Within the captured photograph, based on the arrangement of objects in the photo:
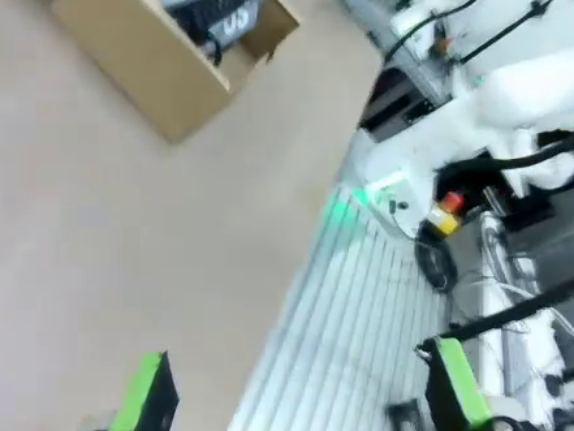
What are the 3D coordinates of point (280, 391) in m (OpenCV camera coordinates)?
(-0.007, 0.224, 0.575)

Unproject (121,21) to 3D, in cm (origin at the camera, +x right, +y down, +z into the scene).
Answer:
(-14.1, -16.7, 36.4)

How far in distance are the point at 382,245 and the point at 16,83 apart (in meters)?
0.73

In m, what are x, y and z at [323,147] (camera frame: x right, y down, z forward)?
(0.049, -0.090, 0.621)

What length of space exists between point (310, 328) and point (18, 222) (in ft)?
1.54

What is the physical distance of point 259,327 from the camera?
0.40 meters

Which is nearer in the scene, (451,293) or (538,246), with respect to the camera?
(451,293)

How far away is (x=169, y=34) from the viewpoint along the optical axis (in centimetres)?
36.0

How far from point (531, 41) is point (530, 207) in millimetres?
1314

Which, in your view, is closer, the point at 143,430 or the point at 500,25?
the point at 143,430

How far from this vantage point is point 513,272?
1.12m

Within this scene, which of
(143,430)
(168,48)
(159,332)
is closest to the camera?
(143,430)

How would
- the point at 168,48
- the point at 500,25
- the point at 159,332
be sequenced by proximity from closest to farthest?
1. the point at 159,332
2. the point at 168,48
3. the point at 500,25

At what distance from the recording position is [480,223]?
1.14 metres

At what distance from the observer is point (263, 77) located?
59.2 centimetres

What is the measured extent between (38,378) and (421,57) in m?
1.94

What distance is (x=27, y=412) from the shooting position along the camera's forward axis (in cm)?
23.4

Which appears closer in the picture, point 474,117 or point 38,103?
point 38,103

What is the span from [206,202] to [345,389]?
1.300 feet

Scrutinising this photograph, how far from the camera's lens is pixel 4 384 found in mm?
231

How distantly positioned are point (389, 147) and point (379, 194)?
97 millimetres

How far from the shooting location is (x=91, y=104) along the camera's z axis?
0.37 m

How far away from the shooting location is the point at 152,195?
38.1 centimetres
